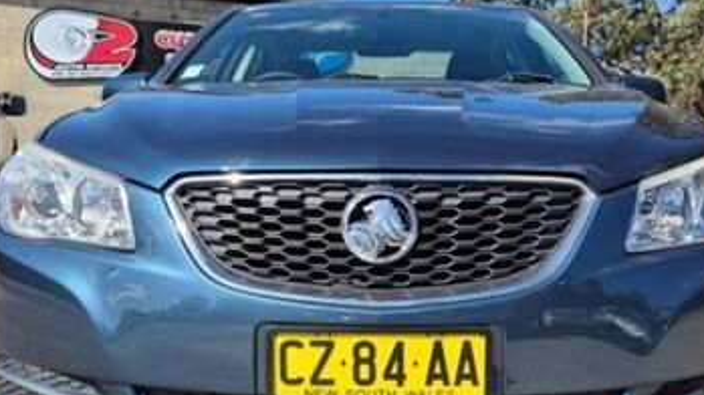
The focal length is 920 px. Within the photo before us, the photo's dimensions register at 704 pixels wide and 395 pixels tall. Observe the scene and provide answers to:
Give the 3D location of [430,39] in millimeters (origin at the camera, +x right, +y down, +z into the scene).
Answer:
(275, -551, 3226)

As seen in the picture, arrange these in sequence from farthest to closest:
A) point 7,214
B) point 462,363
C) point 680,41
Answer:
point 680,41, point 7,214, point 462,363

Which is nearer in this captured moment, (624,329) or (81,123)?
(624,329)

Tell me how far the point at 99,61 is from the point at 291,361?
52.2 feet

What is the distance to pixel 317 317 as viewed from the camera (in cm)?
167

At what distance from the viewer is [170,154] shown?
1.87 m

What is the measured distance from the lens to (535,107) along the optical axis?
2.16 m

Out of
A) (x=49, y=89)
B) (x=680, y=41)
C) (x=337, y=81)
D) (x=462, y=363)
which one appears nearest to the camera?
(x=462, y=363)

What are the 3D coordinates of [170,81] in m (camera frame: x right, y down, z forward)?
(-0.57, -0.36, 2.91)

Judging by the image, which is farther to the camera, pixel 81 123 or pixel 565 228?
pixel 81 123

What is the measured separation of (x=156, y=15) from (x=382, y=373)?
16.4 m

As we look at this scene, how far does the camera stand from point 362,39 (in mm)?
3237

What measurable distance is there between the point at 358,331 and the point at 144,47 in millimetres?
16094

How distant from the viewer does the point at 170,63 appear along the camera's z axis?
3047 mm

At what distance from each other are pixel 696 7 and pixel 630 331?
91.6ft

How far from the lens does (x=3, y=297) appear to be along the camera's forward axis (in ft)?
6.32

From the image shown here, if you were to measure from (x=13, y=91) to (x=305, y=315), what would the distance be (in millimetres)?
15624

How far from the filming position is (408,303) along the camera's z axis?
168 centimetres

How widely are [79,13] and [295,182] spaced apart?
51.7 ft

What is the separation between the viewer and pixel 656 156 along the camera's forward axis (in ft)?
6.32

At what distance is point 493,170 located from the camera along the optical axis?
1.79 m

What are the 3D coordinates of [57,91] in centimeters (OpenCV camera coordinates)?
(-517, -186, 1644)

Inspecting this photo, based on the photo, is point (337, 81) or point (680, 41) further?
point (680, 41)
